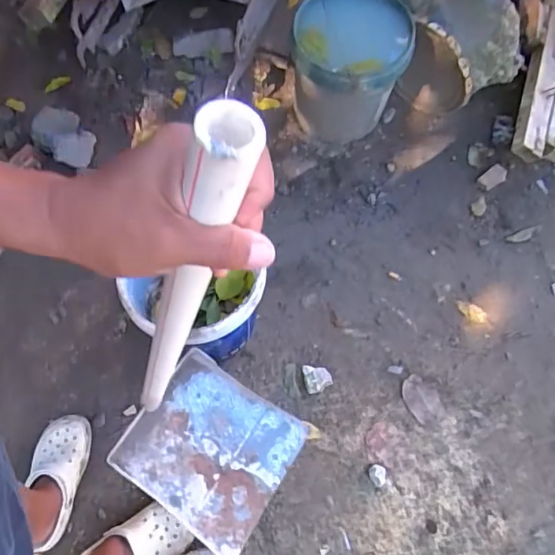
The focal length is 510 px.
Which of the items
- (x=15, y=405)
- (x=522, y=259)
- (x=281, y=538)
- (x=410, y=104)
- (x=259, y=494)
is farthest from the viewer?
(x=410, y=104)

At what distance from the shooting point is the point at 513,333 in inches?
51.30

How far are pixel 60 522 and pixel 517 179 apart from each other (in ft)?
4.749

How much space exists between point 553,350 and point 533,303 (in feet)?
0.426

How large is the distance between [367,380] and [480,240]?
506 millimetres

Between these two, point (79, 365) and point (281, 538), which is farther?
point (79, 365)

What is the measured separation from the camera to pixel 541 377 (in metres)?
1.247

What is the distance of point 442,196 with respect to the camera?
146.1 cm

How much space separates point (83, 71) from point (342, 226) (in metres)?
0.943

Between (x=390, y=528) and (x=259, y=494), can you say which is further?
(x=390, y=528)

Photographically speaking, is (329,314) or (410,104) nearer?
(329,314)

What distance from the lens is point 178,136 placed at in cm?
27.0

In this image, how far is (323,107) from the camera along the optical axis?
4.480 ft

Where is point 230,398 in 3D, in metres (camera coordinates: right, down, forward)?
(-0.090, 0.234, 0.981)

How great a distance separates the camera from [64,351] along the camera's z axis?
1.273 meters

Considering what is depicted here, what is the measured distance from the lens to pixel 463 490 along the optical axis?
3.770ft

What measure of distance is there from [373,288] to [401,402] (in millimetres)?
295

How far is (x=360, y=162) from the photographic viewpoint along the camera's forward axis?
1.496 m

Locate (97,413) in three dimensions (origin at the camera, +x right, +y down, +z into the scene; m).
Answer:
(-0.437, 0.329, 1.225)

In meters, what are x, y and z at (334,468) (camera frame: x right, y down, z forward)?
(0.130, 0.437, 1.176)

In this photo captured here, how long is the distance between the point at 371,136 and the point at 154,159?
1313 millimetres

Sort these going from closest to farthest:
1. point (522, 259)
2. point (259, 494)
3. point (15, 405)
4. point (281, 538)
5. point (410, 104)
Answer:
1. point (259, 494)
2. point (281, 538)
3. point (15, 405)
4. point (522, 259)
5. point (410, 104)

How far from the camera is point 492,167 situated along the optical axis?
1.481m
